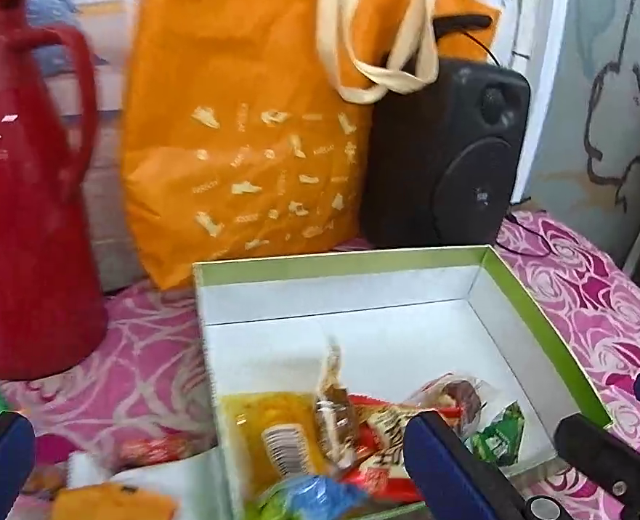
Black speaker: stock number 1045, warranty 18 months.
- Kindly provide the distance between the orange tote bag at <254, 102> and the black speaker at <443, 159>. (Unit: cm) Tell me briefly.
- The distance is about 16.5 centimetres.
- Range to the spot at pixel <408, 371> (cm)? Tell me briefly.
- The depth is 36.6 centimetres.
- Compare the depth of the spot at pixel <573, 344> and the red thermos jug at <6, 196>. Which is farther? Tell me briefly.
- The more distant is the spot at pixel <573, 344>.
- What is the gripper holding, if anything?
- Nothing that can be seen
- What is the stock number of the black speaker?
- 1045
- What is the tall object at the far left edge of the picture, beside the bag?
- It is a red jug with a handle.
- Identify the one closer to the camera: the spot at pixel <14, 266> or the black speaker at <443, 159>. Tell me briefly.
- The spot at pixel <14, 266> is closer.
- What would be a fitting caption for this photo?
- Snack packets in an open box on a floral cloth
